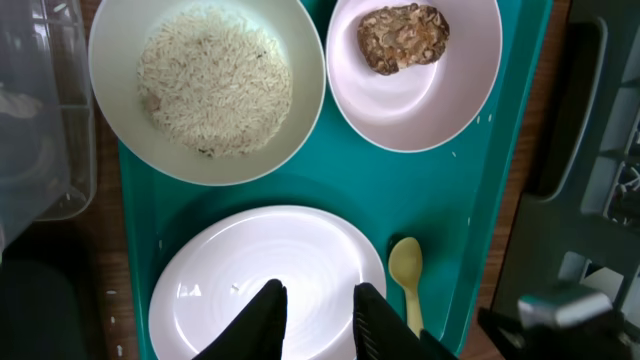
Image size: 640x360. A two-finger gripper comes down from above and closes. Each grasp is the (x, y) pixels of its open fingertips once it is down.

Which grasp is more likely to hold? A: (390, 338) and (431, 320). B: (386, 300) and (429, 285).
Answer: B

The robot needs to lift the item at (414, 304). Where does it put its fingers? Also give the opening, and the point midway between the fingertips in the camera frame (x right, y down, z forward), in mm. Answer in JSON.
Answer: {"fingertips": [[386, 300], [428, 284]], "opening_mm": 45, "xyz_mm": [83, 106, 309]}

